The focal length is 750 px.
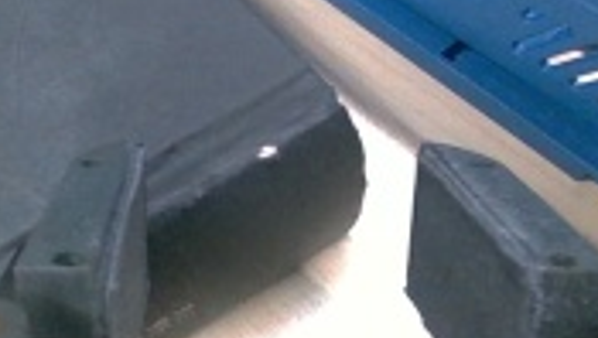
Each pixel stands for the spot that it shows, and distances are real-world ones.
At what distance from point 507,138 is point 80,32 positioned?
0.089m

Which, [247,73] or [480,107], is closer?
[247,73]

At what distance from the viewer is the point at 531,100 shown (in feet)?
0.507

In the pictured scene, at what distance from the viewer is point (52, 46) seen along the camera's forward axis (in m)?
0.114

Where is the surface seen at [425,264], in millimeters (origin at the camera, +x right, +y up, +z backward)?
(16, -12, -99)

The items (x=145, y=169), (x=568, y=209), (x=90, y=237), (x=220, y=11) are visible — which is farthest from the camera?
(x=568, y=209)

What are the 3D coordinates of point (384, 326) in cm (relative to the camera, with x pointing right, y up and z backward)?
(1.5, -2.8, -13.8)

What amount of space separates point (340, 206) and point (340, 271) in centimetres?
3.0

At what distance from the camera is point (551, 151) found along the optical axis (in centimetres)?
15.3

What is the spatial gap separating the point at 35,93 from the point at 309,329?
2.57 inches

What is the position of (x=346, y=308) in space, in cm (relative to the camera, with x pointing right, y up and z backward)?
(0.8, -2.6, -13.9)

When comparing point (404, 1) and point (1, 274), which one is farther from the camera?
point (404, 1)

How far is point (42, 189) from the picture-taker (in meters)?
0.094

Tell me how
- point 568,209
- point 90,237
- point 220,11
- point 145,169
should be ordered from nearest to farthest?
point 90,237 < point 145,169 < point 220,11 < point 568,209

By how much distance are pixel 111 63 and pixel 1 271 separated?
37 mm

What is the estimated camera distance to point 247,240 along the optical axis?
10.3 centimetres

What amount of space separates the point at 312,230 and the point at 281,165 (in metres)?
0.023

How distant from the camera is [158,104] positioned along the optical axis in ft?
0.329

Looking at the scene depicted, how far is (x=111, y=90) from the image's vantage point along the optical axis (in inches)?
4.11

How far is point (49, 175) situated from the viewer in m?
0.095

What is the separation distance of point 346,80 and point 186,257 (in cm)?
8.1

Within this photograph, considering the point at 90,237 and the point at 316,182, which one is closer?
the point at 90,237

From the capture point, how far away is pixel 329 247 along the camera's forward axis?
14.6cm
